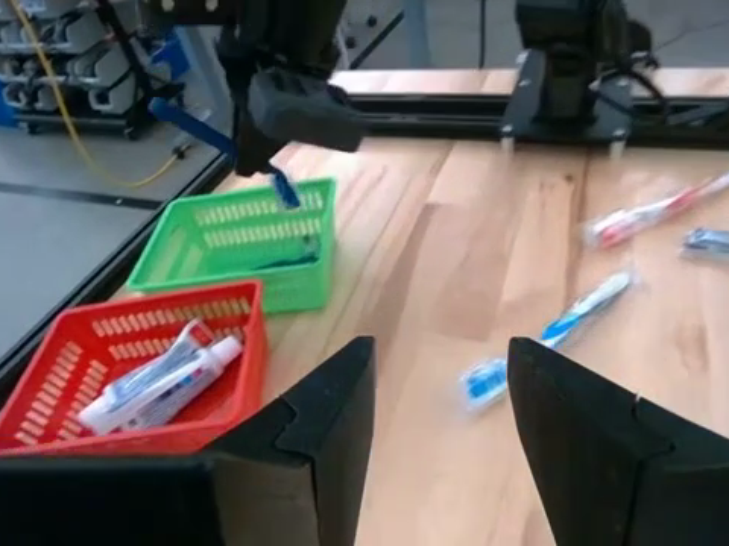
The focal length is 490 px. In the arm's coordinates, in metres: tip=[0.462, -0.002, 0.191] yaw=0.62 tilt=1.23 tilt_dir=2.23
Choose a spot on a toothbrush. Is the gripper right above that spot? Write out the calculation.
Toothbrush: pixel (485, 378)
Spot straight below the gripper: below the image
Error right in the image ≈ 0.023 m
Error up in the image ≈ 0.124 m
Image right, in the arm's axes = (cos(yaw), sin(yaw)) = (cos(0.62), sin(0.62)) = (0.814, 0.581)
Image up, in the arm's axes = (-sin(yaw), cos(yaw)) = (-0.581, 0.814)
Move = error right · image right + error up · image up = 0.023 · (0.814, 0.581) + 0.124 · (-0.581, 0.814) = (-0.053, 0.114) m
Goal = tip + move = (0.462, -0.002) + (-0.053, 0.114) = (0.409, 0.112) m
Distance to move = √((-0.053)² + 0.114²) = 0.126 m
Lined up (within 0.02 m)? 0.126 ≥ 0.02, so no
